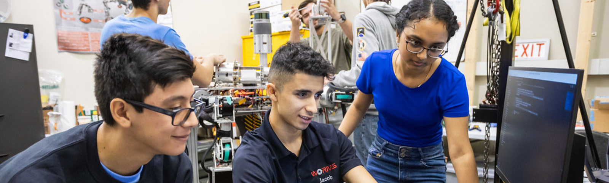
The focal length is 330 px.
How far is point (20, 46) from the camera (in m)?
2.602
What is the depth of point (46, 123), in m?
3.000
